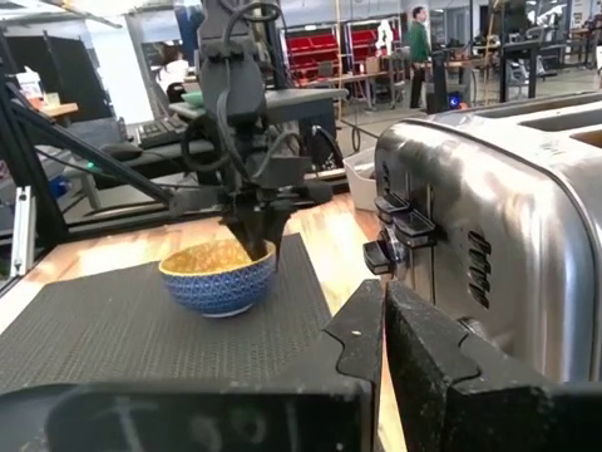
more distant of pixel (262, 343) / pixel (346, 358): Pixel (262, 343)
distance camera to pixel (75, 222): 82 cm
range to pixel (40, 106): 314 cm
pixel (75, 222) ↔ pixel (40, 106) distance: 287 cm
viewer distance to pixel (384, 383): 31 cm
